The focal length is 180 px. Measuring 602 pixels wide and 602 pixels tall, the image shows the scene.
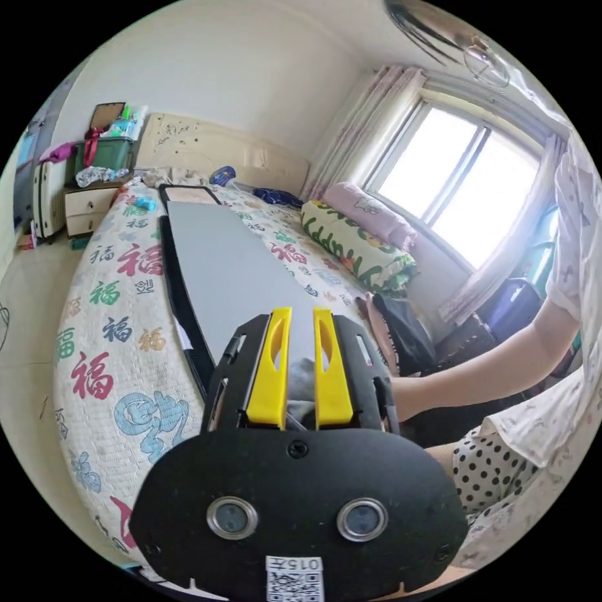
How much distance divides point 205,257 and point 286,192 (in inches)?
88.21

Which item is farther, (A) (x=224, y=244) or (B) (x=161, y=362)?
(A) (x=224, y=244)

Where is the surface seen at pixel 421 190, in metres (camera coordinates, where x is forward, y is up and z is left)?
(1.702, 1.344, -1.452)

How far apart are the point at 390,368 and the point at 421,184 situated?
7.256 feet

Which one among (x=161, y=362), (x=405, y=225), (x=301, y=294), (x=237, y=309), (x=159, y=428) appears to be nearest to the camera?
(x=159, y=428)

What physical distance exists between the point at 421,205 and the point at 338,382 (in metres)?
2.49

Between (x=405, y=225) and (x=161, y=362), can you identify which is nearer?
(x=161, y=362)

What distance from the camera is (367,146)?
1749 mm

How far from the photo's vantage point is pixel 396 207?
1.91 metres

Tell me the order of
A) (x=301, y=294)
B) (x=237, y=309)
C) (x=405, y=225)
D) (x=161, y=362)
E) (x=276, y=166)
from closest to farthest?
1. (x=161, y=362)
2. (x=237, y=309)
3. (x=301, y=294)
4. (x=405, y=225)
5. (x=276, y=166)

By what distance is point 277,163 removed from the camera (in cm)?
217.0

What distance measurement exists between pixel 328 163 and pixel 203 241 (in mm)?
2307

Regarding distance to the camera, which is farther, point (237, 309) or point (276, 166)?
point (276, 166)

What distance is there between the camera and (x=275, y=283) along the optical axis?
880 mm

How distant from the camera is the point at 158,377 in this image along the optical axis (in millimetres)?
365

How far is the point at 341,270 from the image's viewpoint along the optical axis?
4.654 ft

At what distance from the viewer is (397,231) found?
4.251 feet

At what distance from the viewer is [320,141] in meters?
2.17

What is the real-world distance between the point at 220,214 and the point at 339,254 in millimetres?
1032

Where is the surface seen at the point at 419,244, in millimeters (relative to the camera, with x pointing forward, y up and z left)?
(1639, 600, -1247)

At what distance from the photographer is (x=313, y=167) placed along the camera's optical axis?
2422 mm

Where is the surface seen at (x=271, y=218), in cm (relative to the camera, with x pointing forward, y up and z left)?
(168.2, 81.1, 29.1)

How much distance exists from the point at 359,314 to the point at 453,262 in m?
1.31
